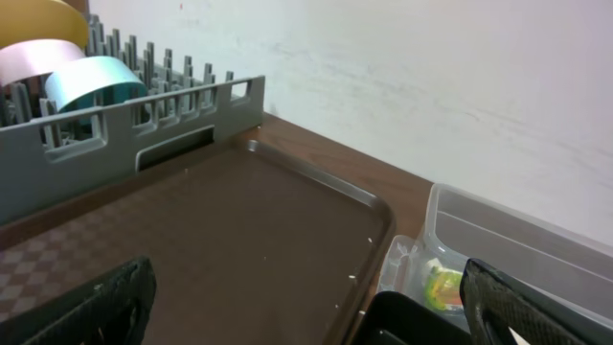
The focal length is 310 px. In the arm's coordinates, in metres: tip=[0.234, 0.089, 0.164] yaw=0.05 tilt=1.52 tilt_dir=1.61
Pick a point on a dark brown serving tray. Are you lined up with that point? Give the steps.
Dark brown serving tray: pixel (262, 236)
Going straight down, the gripper lands: below the picture
Gap right in the picture ≈ -0.018 m
Gap up in the picture ≈ 0.215 m
Picture right, in the arm's axes = (cos(yaw), sin(yaw)) = (cos(0.05), sin(0.05)) = (0.999, 0.050)
Picture up, in the arm's axes = (-sin(yaw), cos(yaw)) = (-0.050, 0.999)
Move = gap right * picture right + gap up * picture up = -0.018 * (0.999, 0.050) + 0.215 * (-0.050, 0.999) = (-0.029, 0.214) m
Goal = tip + move = (0.234, 0.089) + (-0.029, 0.214) = (0.205, 0.303) m
Length of the move = sqrt((-0.029)^2 + 0.214^2) = 0.216 m
Lined up (within 0.02 m)? 0.216 >= 0.02, so no
